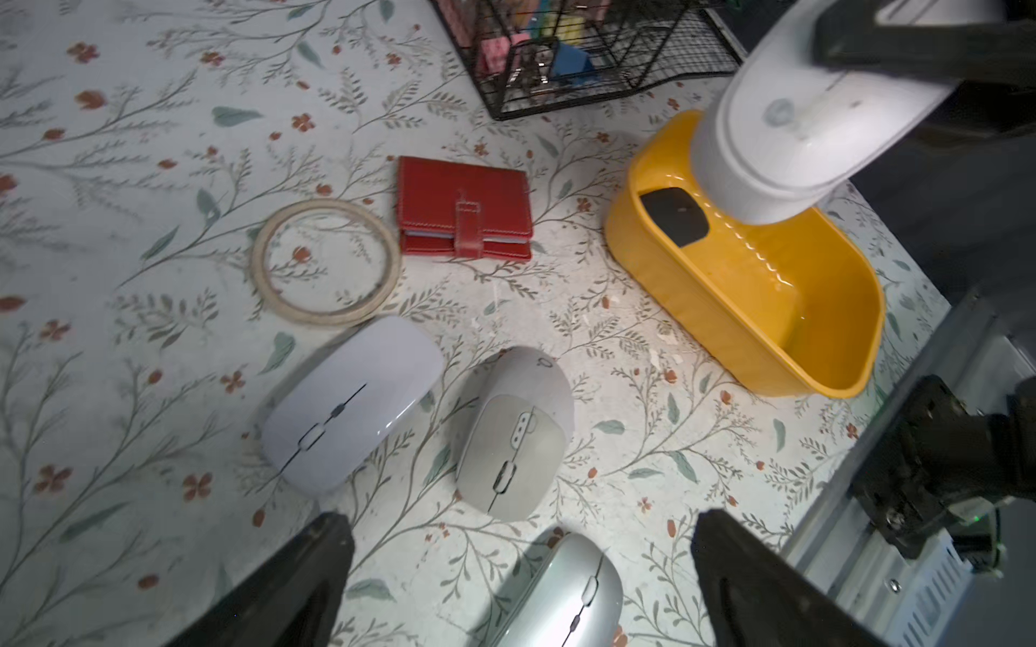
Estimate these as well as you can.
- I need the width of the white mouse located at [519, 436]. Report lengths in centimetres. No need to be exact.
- 6 centimetres.
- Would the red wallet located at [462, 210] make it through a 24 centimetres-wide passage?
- Yes.
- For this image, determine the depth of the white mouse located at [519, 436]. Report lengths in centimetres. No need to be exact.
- 22 centimetres.
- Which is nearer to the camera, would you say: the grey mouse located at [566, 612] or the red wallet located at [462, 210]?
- The grey mouse.
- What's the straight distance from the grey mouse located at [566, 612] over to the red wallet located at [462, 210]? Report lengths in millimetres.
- 256 millimetres.
